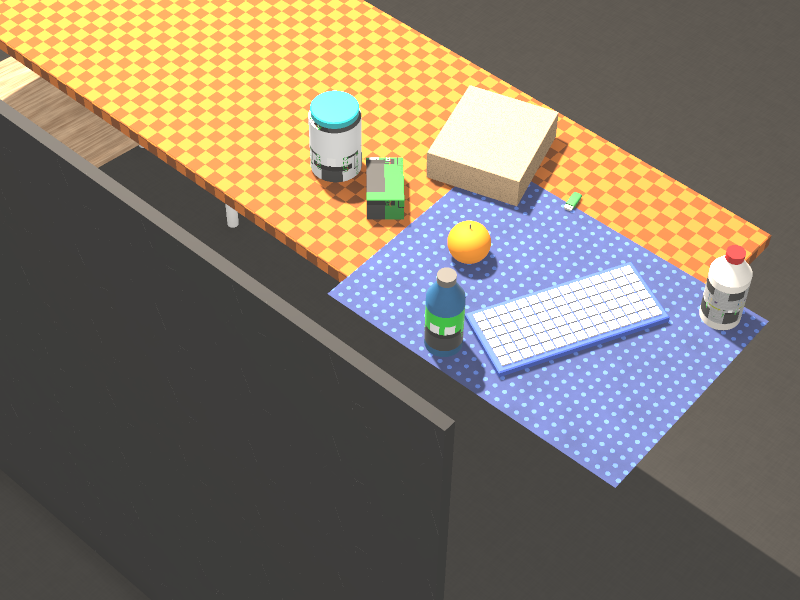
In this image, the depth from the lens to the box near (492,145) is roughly 2.66 m.
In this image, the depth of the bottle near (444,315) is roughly 2.35 m.
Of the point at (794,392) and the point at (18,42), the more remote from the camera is the point at (794,392).
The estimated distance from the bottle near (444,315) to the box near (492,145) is 0.43 m.
